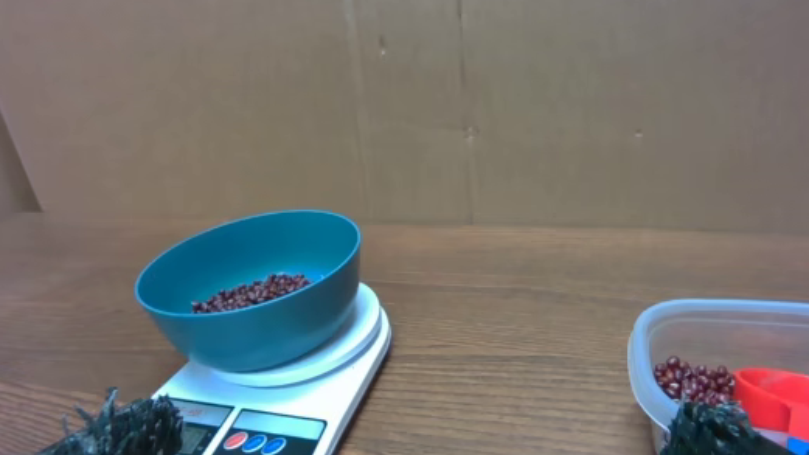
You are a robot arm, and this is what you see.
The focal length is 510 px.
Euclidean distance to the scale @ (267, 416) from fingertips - 27.9 cm
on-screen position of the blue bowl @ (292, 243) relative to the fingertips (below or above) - above
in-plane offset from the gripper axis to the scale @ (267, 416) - left by 10.9 cm / down by 17.7 cm
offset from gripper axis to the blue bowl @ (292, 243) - left by 12.8 cm / down by 12.5 cm
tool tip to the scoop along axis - 11.5 cm
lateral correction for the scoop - right by 17.8 cm
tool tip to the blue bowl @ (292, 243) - 39.6 cm
